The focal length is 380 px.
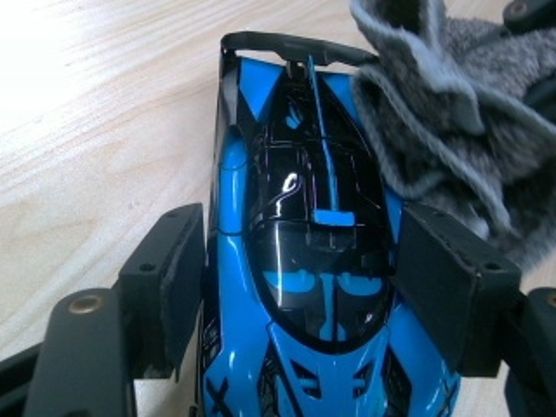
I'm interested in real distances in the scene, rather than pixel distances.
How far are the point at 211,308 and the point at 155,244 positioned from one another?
2.0 cm

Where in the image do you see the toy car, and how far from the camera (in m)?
(315,261), 0.103 m

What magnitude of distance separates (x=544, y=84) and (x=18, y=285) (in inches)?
7.12

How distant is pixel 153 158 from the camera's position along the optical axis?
0.479 feet

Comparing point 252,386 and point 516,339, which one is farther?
point 252,386

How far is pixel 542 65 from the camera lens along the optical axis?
0.426 ft

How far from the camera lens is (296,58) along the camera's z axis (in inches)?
5.61

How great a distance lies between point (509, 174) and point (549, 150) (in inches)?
0.45

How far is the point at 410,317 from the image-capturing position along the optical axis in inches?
3.50

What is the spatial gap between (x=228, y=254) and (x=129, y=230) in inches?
2.12

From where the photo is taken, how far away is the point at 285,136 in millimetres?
121

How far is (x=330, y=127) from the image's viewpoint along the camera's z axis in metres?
0.126

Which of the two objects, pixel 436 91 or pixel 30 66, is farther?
pixel 30 66

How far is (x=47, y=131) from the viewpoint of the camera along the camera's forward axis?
144 millimetres

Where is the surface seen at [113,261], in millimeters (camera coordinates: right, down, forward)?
(-53, 17, 120)

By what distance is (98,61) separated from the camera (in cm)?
17.1

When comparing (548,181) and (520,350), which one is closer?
(520,350)

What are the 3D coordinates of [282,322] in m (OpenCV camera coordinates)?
(0.001, 0.029, 0.096)
